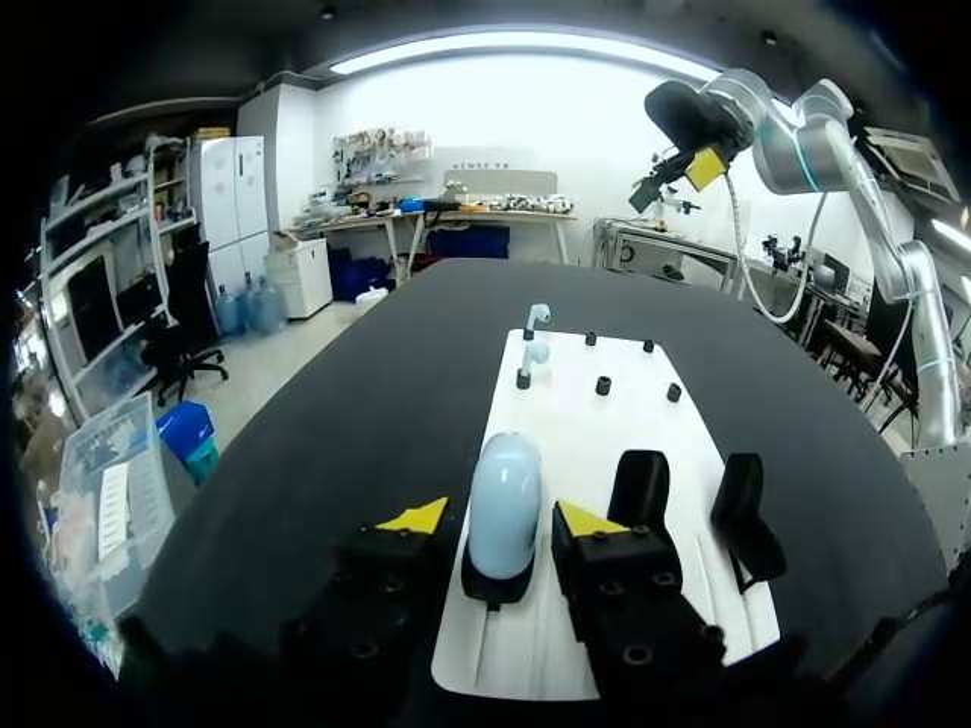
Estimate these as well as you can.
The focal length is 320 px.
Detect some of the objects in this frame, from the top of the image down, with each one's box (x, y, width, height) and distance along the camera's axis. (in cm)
white cabinet: [240, 232, 30, 52]; 218.8 cm
white cabinet: [266, 240, 66, 78]; 203.9 cm
blue water bottle: [238, 271, 21, 61]; 191.5 cm
blue water bottle: [258, 276, 27, 59]; 202.2 cm
light blue earbud: [523, 303, 28, 37]; 28.7 cm
white board: [432, 329, 348, 372]; 22.1 cm
light blue earbud: [516, 341, 35, 49]; 22.1 cm

